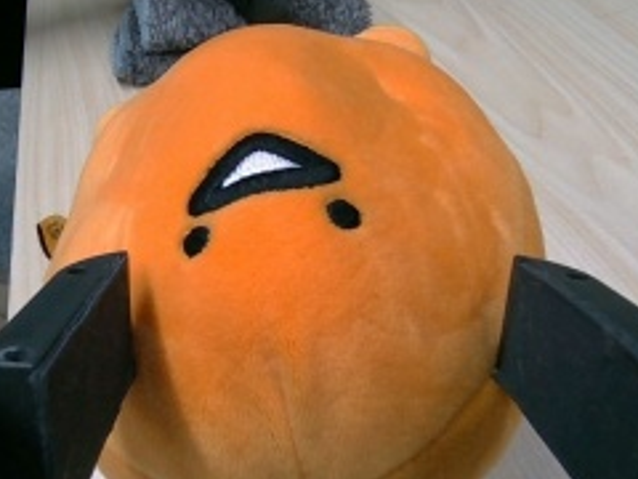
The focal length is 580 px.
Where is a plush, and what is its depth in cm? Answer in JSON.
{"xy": [304, 190], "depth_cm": 8.9}
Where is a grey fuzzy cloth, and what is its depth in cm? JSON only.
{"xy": [179, 11], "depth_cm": 29.8}
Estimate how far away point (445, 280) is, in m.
0.091
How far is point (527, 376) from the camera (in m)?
0.088
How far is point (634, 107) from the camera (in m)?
0.260
